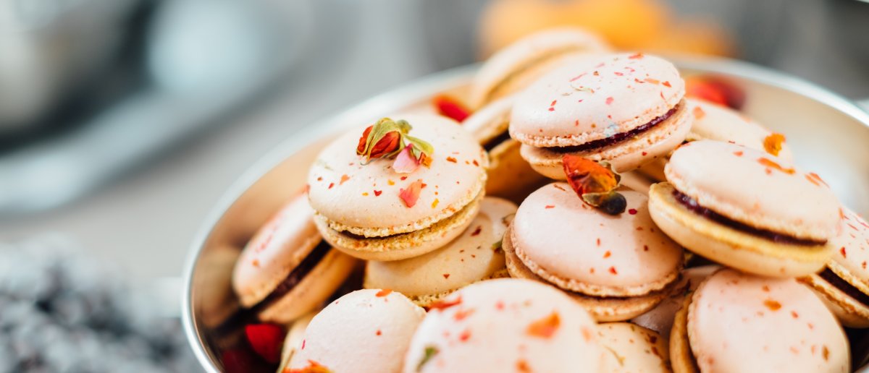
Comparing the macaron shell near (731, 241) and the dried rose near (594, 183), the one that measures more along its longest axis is the macaron shell.
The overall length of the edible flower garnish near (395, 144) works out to 2.0 centimetres.
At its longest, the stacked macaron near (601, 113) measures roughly 4.7 centimetres.
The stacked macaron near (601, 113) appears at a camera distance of 23.5 centimetres.
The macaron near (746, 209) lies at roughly 20.8 centimetres from the camera.
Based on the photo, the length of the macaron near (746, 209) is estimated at 4.3 centimetres.
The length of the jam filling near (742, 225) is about 3.8 centimetres.
